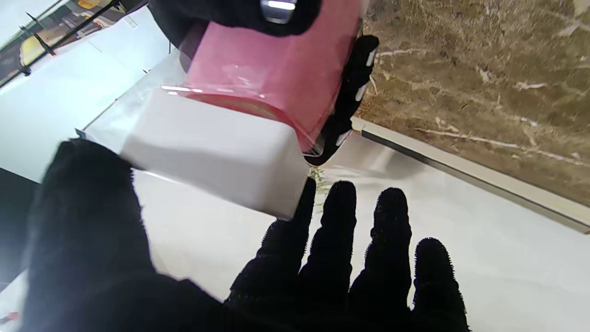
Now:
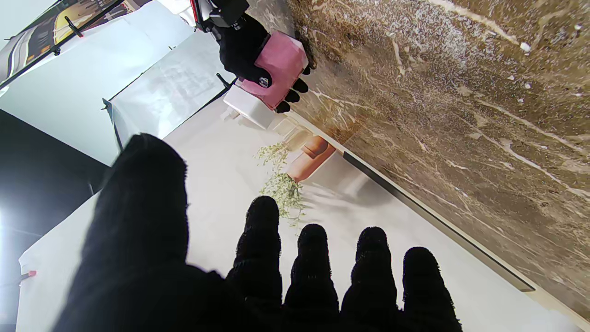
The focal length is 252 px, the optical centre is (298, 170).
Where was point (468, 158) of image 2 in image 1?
[550, 68]
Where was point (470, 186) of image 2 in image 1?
[544, 108]
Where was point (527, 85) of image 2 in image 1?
out of view
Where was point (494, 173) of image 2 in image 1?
[585, 76]
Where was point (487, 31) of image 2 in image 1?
out of view
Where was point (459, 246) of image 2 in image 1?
[507, 202]
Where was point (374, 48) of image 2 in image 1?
out of view
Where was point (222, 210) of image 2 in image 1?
[235, 212]
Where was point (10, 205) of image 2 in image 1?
out of view
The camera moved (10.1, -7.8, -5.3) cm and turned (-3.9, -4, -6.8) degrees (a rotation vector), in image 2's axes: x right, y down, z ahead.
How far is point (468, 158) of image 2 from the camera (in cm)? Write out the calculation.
In image 1: (550, 68)
Lens distortion: too large to triangulate
Depth by eye ≈ 29.0 cm
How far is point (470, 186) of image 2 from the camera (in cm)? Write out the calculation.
In image 1: (544, 108)
Lens distortion: small
With the camera's turn undone = (544, 108) rotated by (3.9, 4, 6.8) degrees = (593, 118)
Shift in x = 593 − 470 = 123 px
Pixels from centre = 593 − 298 = 295 px
Depth = (focal length × move right − pixels from centre × move ahead) ÷ shift = (252 × 10.1 − 295 × (-5.3)) ÷ 123 = (2545.2 − (-1563.5)) ÷ 123 = 4108.7 ÷ 123 = 33.4 cm
